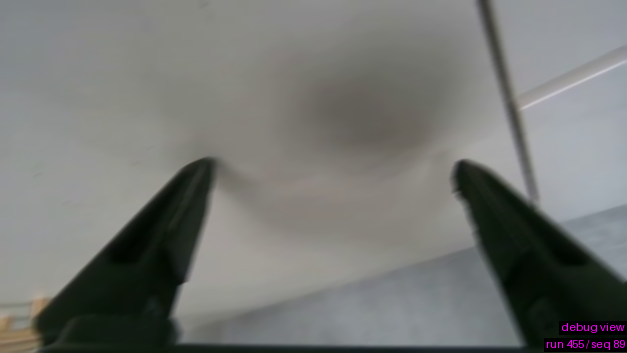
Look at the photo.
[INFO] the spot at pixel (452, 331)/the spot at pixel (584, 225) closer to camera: The spot at pixel (584, 225)
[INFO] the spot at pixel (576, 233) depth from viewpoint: 499 millimeters
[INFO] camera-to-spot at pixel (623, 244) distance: 463 millimeters
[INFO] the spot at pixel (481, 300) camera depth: 556 millimeters
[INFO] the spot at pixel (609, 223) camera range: 478 millimeters
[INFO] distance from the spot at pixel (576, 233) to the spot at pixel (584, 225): 18 millimeters
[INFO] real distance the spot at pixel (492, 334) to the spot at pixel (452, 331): 65 millimeters
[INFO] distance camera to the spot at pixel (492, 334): 535 millimeters
